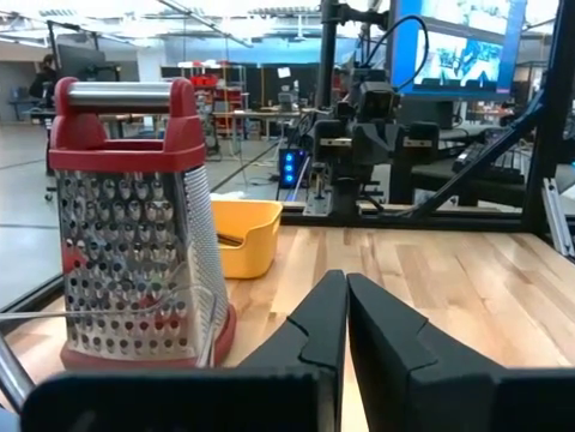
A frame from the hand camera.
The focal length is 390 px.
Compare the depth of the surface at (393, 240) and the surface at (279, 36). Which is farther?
The surface at (279, 36) is the farther one.
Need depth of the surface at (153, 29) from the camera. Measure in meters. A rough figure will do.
Looks like 3.6 metres.
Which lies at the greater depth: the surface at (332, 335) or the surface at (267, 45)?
the surface at (267, 45)
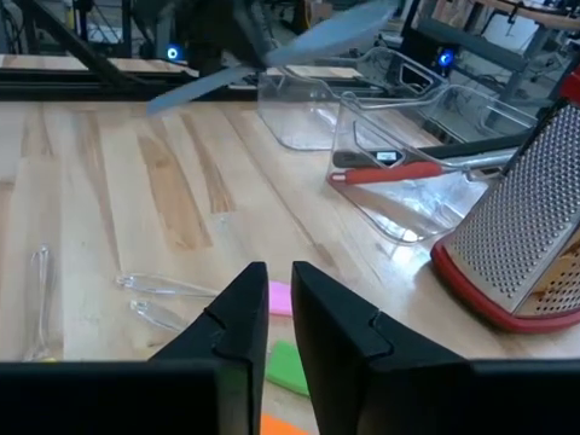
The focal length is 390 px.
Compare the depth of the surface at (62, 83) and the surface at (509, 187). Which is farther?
The surface at (62, 83) is the farther one.
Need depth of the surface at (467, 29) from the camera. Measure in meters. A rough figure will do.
Looks like 3.7 metres.
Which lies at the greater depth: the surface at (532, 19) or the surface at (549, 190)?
the surface at (532, 19)
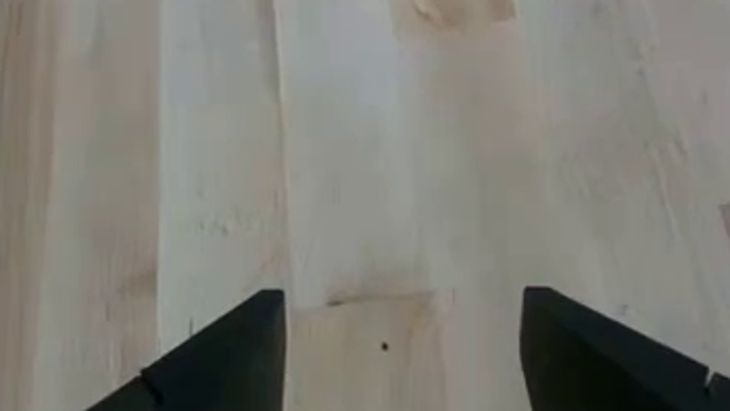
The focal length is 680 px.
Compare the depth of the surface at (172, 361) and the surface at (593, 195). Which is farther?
The surface at (593, 195) is the farther one.
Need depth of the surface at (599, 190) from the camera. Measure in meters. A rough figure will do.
Looks like 0.2 metres.
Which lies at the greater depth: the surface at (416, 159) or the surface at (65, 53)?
the surface at (65, 53)
